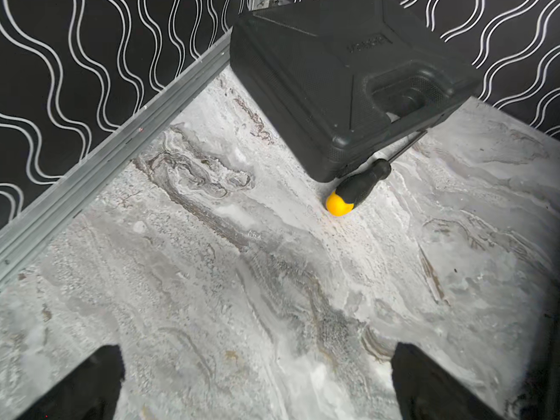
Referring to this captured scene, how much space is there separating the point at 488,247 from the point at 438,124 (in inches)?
6.01

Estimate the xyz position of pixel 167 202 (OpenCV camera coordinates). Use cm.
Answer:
(-10.2, -0.6, 25.1)

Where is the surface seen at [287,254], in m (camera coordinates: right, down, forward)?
(0.005, 0.037, 0.254)

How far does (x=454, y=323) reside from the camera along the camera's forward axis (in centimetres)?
26.1

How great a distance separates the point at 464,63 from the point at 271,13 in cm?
22.5

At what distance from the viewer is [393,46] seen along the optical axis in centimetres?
32.3

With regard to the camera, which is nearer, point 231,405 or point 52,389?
point 52,389

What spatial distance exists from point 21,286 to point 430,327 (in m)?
0.325

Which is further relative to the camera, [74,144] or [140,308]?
[74,144]

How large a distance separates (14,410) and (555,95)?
66.2 centimetres

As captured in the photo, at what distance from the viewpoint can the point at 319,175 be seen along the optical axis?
0.278 metres

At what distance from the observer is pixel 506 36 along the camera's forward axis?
406 mm

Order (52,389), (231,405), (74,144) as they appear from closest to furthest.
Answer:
(52,389) → (231,405) → (74,144)

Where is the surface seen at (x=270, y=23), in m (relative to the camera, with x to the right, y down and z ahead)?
(-0.011, -0.184, 0.299)

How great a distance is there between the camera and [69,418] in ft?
0.223

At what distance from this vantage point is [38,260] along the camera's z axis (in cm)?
20.7

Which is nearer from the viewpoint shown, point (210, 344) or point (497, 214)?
point (210, 344)

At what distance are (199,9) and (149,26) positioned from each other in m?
0.093

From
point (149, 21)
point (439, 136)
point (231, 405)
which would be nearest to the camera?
point (231, 405)

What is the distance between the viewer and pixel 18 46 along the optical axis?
0.187 m

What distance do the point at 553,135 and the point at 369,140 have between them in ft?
1.289

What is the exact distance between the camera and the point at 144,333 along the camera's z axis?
20.1cm

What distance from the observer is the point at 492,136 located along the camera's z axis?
1.305ft
